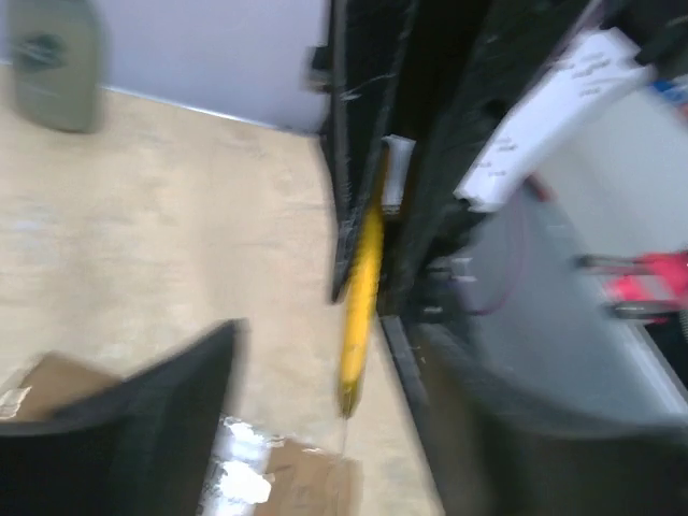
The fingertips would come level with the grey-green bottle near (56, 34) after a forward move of 12.5 inches.
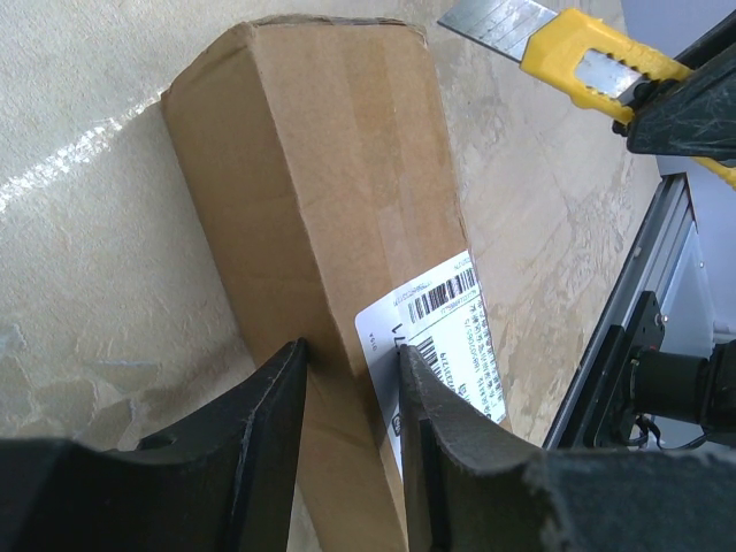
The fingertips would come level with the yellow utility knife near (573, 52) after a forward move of 2.8 inches.
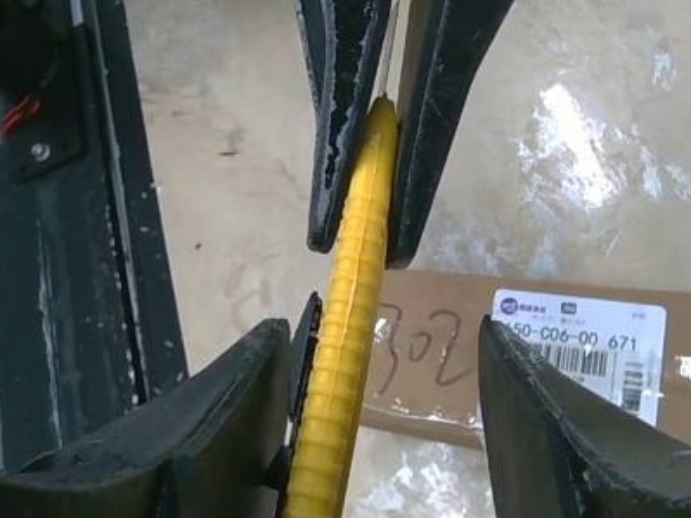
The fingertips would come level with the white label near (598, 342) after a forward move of 3.1 inches.
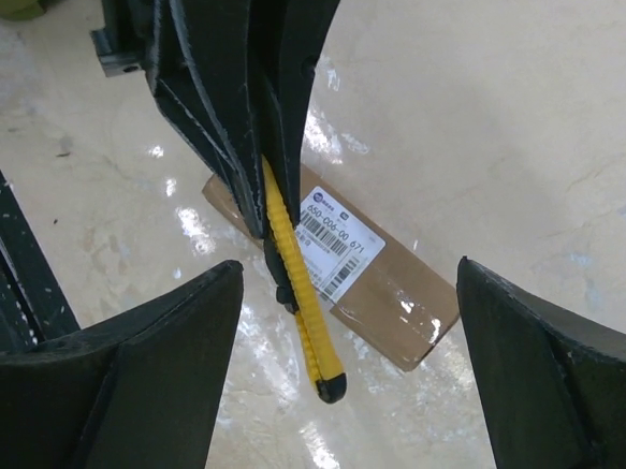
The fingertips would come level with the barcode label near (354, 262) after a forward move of 4.4 inches.
